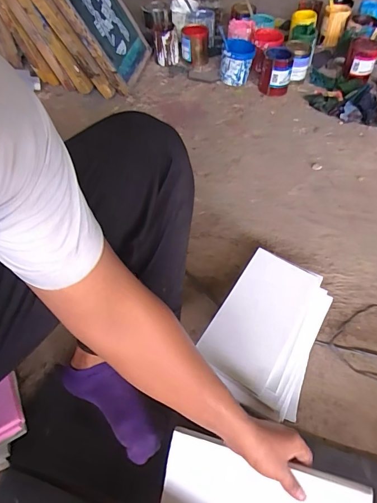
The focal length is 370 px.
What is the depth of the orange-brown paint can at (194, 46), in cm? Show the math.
Endpoints: (194, 24), (194, 69)
Real span ≈ 18.1 cm
Apparent span = 69 − 24 = 45 px
Distance = focal length × real span ÷ apparent span = 370 × 18.1 ÷ 45 = 148.8 cm
